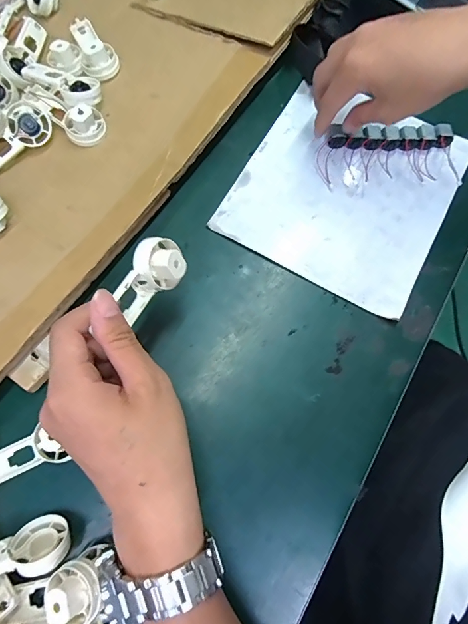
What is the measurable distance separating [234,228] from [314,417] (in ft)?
0.649

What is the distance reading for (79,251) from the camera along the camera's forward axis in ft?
1.145

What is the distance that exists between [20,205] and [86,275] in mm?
105

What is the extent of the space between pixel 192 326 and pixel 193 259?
0.068 metres

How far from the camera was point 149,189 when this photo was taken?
14.73 inches

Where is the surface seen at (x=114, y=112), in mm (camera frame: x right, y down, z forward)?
(-128, -212, 408)

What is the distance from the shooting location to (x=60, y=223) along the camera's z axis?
362 millimetres

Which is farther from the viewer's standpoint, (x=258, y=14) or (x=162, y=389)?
(x=258, y=14)

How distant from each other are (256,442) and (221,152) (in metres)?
0.301

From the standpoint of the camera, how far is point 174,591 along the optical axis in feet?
0.677

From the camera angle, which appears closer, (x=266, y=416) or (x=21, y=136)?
(x=266, y=416)

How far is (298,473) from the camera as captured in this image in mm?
328

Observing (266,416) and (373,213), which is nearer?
(266,416)

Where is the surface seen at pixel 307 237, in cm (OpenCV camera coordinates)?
(7.5, -7.6, 39.2)

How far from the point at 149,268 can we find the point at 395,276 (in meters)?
0.245

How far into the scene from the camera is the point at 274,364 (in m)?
0.354

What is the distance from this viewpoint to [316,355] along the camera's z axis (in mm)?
358

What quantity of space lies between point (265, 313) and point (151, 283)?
0.125 metres

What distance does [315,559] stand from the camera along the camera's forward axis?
0.307 metres

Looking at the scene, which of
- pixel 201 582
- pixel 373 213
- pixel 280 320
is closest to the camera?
pixel 201 582

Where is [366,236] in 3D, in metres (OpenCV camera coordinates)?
(0.138, -0.078, 0.398)

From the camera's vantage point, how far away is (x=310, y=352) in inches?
14.08

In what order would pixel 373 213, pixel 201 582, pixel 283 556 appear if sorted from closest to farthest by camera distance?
pixel 201 582
pixel 283 556
pixel 373 213
